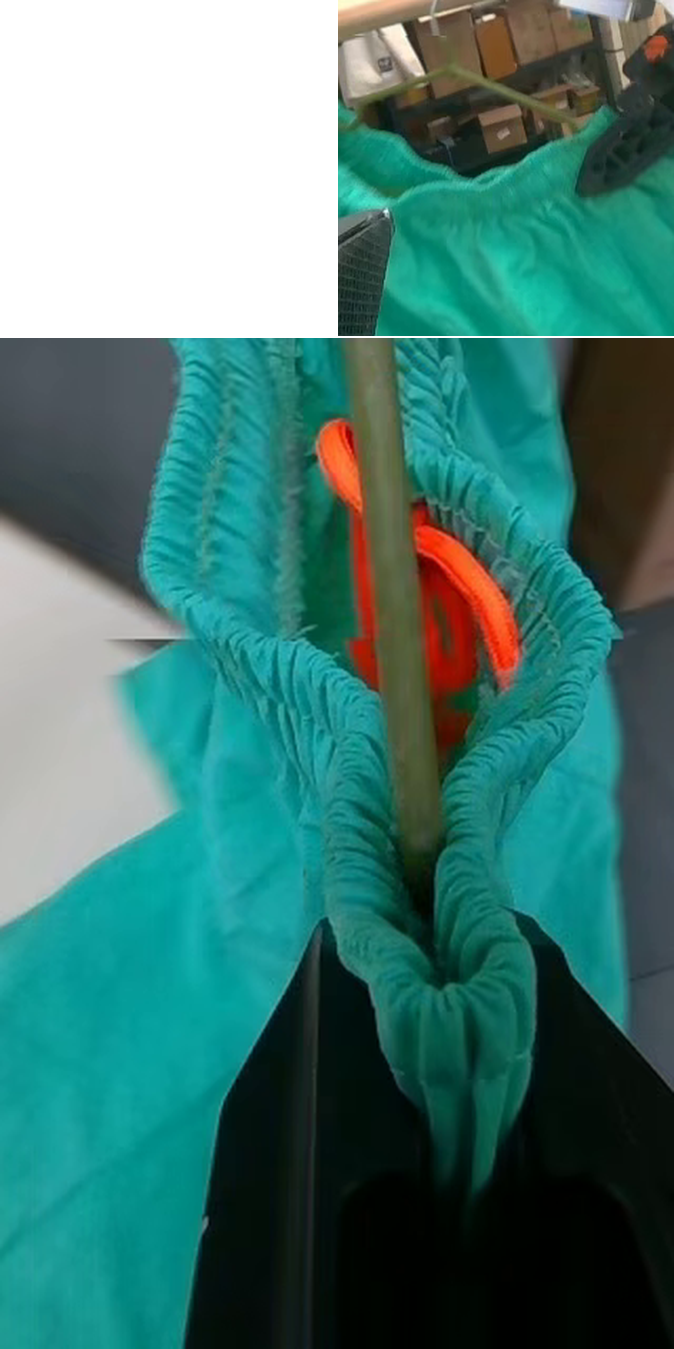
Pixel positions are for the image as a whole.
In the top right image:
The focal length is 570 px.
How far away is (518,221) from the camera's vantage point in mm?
319

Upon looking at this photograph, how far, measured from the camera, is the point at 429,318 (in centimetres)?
32.8

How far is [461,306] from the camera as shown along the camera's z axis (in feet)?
1.075

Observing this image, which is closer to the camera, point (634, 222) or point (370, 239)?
point (370, 239)

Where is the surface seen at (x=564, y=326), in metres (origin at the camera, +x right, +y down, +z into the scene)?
(0.033, 0.088, 0.312)

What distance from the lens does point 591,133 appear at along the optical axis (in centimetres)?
29.8

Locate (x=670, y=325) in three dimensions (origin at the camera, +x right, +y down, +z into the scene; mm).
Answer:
(87, 84, 294)

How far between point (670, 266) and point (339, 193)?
0.186m

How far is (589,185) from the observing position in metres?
0.296

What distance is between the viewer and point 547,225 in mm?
315

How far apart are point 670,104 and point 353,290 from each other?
21.5 centimetres

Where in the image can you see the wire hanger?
(448,69)

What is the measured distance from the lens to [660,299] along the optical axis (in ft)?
0.975

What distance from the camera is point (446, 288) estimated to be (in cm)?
32.9

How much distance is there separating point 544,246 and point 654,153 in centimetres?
8.2

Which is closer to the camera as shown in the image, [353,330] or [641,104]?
[353,330]
